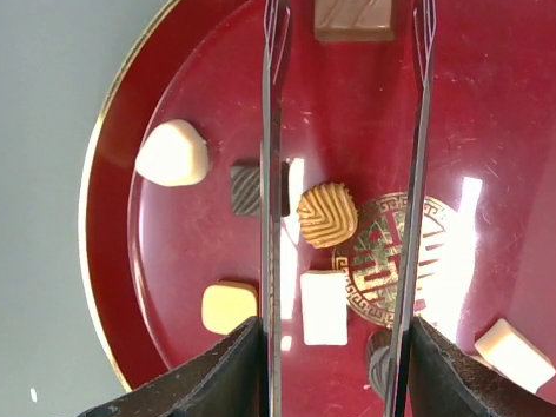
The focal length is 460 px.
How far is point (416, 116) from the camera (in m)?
0.213
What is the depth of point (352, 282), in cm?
23.7
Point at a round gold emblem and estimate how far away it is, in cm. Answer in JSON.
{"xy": [369, 257], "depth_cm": 23.3}
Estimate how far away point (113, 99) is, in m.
0.196
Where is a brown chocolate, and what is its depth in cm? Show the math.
Pixel: (351, 12)
Edge pixels: (315, 11), (392, 11)
Size in pixels = 392 - 315 = 77 px
Physical size ≈ 3.4 cm
Depth = focal length · physical size / size in pixels = 460 · 3.4 / 77 = 20.3 cm
